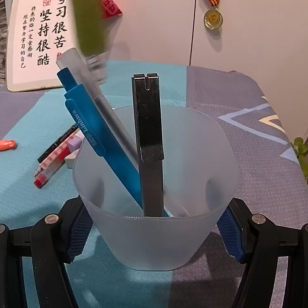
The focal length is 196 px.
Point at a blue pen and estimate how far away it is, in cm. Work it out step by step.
Location: (99, 140)
Opposite edges: (91, 146), (112, 133)
Span in pixels = √((112 - 91)² + (146 - 133)²) = 25 px
Actual span ≈ 1.1 cm
Distance from the camera = focal length · actual span / span in pixels = 196 · 1.1 / 25 = 8.6 cm
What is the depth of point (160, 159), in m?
0.083
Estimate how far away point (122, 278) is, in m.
0.107
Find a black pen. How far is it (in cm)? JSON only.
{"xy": [58, 142], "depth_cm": 21.5}
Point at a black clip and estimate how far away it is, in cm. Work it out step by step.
Location: (149, 134)
Opposite edges: (137, 146), (162, 144)
Span in pixels = √((162 - 137)² + (146 - 144)²) = 25 px
Actual span ≈ 1.1 cm
Distance from the camera = focal length · actual span / span in pixels = 196 · 1.1 / 25 = 8.6 cm
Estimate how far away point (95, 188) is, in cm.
10.5
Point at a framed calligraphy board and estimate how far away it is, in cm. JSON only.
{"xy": [42, 39], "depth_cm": 31.4}
